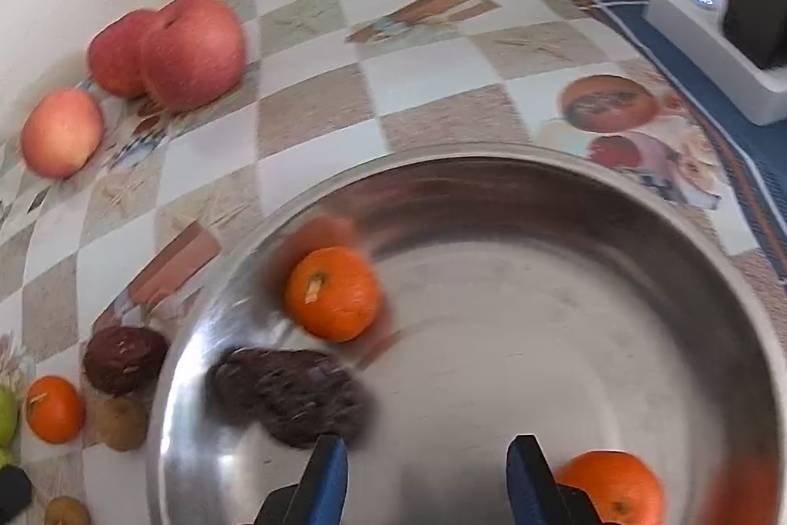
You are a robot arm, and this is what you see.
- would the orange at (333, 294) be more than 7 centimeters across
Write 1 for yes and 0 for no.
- 0
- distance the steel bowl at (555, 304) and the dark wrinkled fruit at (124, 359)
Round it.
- ~18 centimeters
